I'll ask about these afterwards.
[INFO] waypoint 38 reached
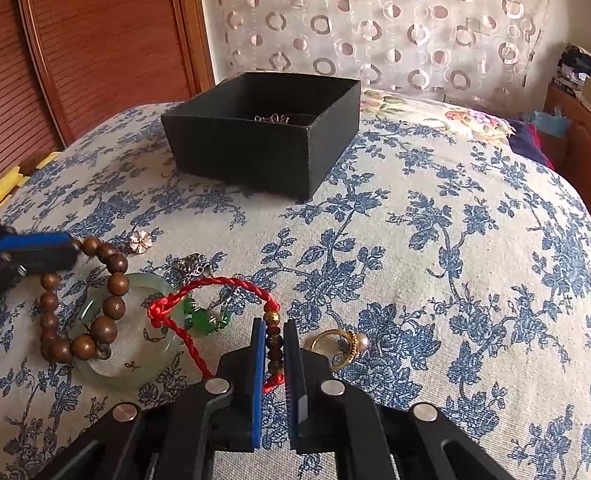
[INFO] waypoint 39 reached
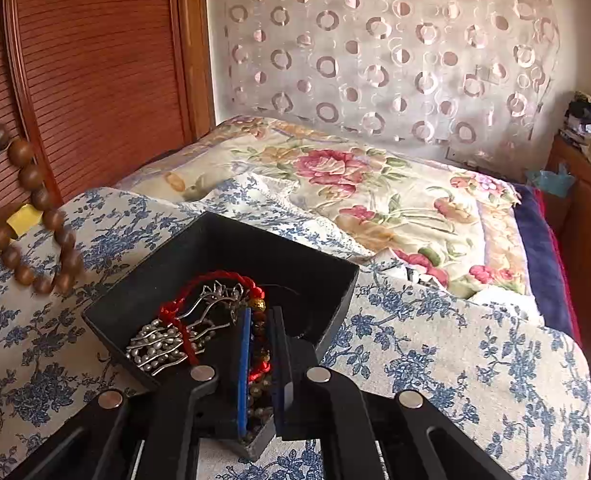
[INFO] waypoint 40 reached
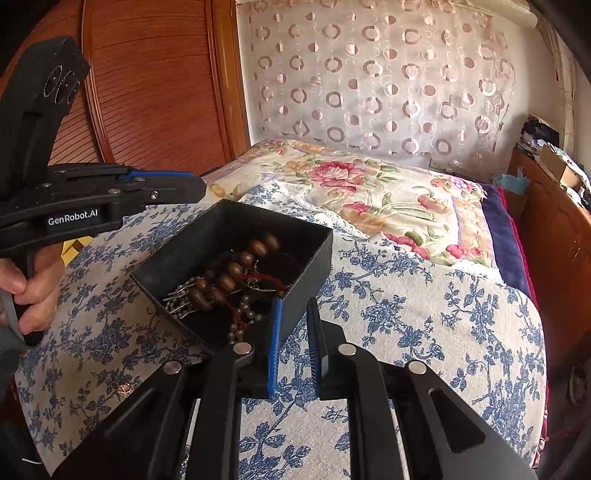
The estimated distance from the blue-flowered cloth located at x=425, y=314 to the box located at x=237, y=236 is 20.6 cm.
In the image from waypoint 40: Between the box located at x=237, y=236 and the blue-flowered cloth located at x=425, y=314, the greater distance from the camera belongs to the box.
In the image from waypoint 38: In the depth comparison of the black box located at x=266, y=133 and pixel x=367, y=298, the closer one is pixel x=367, y=298.
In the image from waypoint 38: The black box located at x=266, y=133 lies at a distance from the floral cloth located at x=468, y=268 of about 15.2 cm.
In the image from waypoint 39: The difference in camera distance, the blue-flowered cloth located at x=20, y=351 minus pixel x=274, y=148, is -101.6 cm.
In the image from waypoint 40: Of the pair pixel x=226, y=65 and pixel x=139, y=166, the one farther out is pixel x=226, y=65.
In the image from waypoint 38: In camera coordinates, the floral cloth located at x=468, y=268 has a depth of 16.1 cm.
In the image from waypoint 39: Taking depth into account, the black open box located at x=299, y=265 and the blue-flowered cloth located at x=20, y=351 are 25.8 cm apart.
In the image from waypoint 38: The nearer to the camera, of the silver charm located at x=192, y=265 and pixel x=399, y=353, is pixel x=399, y=353.
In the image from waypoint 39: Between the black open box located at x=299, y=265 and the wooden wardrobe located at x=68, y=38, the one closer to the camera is the black open box.
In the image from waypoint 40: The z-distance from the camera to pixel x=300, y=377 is 14.9 cm.
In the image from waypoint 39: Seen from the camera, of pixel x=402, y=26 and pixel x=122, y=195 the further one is pixel x=402, y=26.
